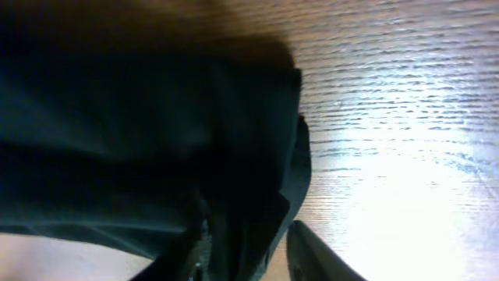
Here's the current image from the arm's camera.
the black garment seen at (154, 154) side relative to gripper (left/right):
left
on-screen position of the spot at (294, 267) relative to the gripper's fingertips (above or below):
below
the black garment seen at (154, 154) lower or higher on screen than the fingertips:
higher
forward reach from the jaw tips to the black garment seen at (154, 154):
31 millimetres
